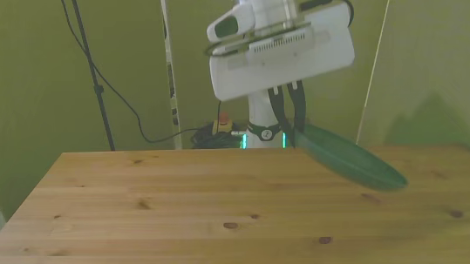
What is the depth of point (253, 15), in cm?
42.7
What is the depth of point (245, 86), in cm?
48.3
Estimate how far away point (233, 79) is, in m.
0.481
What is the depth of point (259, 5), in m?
0.420
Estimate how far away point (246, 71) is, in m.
0.475
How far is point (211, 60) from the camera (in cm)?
46.9
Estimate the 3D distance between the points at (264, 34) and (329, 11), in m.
0.087
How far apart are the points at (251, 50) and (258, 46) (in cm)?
1.1
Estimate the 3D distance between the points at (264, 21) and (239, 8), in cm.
3.6
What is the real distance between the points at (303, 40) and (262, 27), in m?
0.061
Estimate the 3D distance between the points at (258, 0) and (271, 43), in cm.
6.0
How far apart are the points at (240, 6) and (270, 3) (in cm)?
3.9
